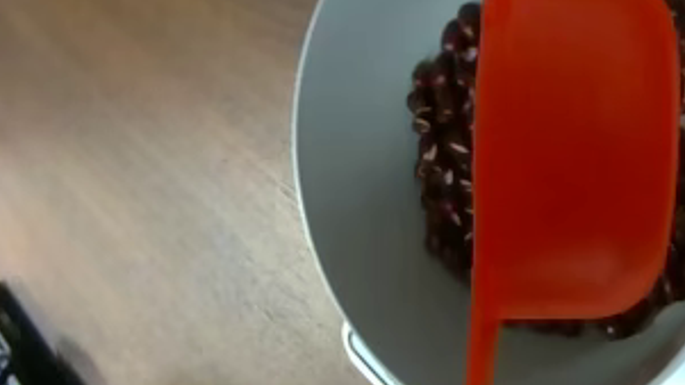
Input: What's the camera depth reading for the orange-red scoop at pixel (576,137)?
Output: Looks like 96 millimetres.
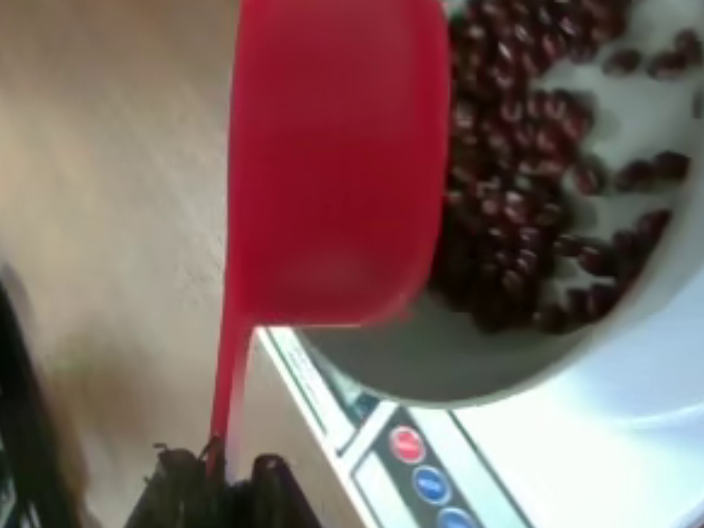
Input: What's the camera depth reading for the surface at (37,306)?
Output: Looks like 525 millimetres.
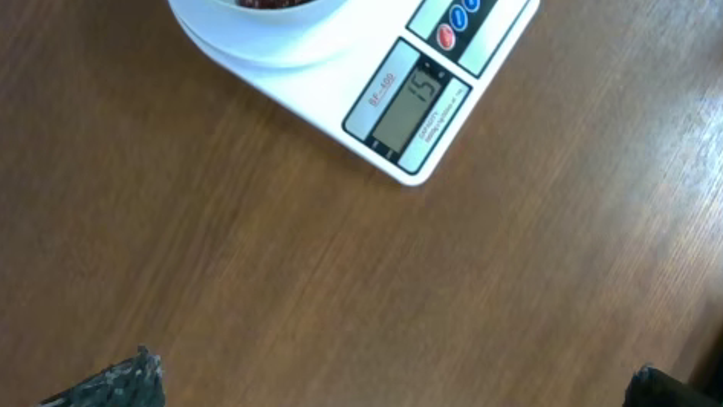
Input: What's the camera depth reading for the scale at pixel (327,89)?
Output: Looks like 305 millimetres.
